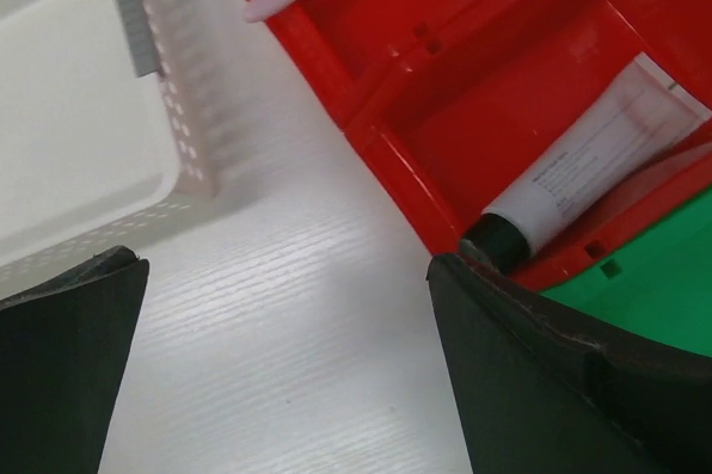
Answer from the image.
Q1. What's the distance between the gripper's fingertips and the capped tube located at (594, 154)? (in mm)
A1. 186 mm

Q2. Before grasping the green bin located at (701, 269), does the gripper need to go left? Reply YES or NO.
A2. NO

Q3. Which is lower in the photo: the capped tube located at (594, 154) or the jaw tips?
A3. the jaw tips

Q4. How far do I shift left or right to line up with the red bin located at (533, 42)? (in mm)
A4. 138 mm to the right

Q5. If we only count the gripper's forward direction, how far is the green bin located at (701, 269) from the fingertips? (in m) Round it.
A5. 0.06 m

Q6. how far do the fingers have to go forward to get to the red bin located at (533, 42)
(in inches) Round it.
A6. 7 in

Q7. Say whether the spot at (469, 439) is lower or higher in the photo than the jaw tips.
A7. lower

